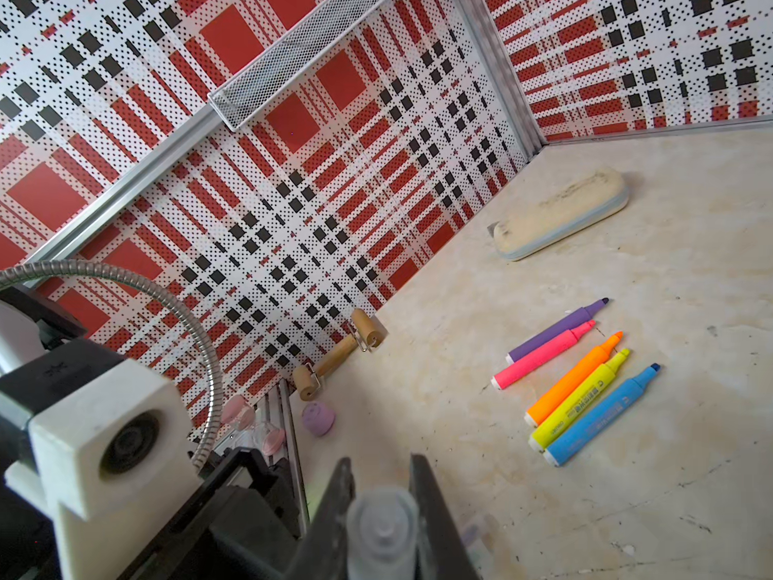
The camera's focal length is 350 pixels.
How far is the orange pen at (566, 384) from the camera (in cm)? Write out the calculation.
Actual size ≈ 12.5 cm
Edge pixels: (527, 423), (622, 332)
Size in the image = √((622 − 527)² + (423 − 332)²) = 132 px
Distance from the camera = focal length × actual size ÷ size in the image = 350 × 12.5 ÷ 132 = 33.1 cm
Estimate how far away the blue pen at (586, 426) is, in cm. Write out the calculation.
Actual size ≈ 12.2 cm
Edge pixels: (547, 461), (658, 365)
Size in the image = √((658 − 547)² + (461 − 365)²) = 147 px
Distance from the camera = focal length × actual size ÷ size in the image = 350 × 12.2 ÷ 147 = 29.0 cm
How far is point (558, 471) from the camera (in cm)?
29.6
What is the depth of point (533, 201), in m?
0.609
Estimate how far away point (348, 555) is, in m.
0.063
